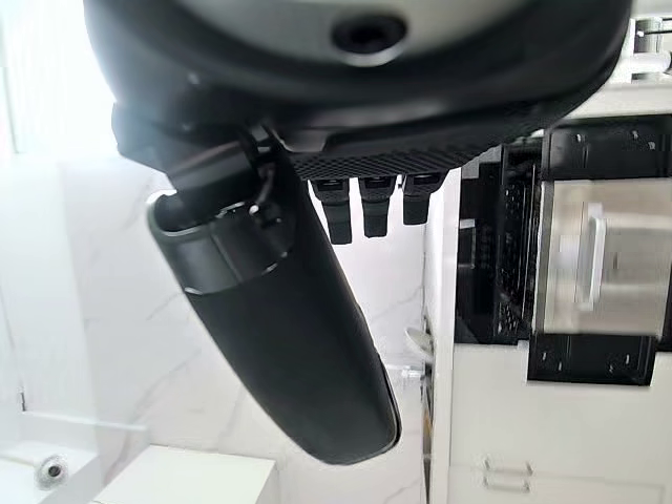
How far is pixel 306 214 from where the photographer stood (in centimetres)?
6.8

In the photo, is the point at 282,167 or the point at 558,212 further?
the point at 558,212

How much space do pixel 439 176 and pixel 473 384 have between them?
87.9 centimetres

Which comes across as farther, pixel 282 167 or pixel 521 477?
pixel 521 477

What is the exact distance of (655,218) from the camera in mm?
531

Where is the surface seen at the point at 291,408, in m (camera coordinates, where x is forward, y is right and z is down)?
(0.079, -0.011, 0.036)

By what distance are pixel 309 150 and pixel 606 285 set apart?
26.96 inches

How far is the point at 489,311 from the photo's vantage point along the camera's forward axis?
819mm

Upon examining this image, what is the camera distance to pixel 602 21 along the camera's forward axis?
4.2cm

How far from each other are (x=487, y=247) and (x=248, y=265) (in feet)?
2.747

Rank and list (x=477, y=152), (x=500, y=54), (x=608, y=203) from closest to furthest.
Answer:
(x=500, y=54)
(x=477, y=152)
(x=608, y=203)

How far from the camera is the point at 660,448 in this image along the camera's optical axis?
795mm

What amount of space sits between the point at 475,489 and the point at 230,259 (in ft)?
3.721

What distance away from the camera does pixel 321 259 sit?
0.234 ft

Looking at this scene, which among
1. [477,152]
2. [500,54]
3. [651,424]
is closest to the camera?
[500,54]

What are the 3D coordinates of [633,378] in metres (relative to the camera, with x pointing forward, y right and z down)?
(0.573, 0.542, 0.210)

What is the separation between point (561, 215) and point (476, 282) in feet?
0.955

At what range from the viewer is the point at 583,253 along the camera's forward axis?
55.5 centimetres

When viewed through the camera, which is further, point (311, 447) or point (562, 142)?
point (562, 142)

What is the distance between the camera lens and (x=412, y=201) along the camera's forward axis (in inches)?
6.12

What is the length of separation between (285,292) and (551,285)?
647mm

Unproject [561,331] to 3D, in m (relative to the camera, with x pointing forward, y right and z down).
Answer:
(0.580, 0.412, 0.125)

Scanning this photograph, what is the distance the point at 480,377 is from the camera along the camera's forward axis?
0.851m
